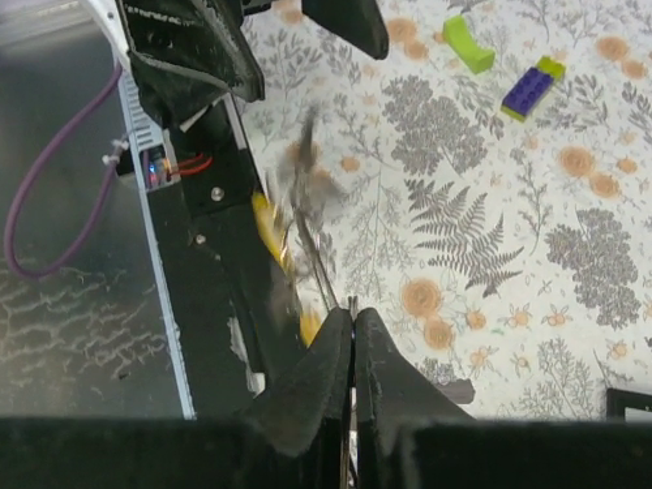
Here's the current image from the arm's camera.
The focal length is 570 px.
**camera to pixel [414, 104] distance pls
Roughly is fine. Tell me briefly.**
664mm from the camera.

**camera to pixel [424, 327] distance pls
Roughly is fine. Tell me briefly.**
543mm from the camera.

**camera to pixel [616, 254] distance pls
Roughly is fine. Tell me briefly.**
557mm from the camera.

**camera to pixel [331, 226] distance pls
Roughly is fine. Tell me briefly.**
602mm from the camera.

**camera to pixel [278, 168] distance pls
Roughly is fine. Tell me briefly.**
641mm from the camera.

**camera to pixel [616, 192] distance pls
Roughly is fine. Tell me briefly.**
589mm from the camera.

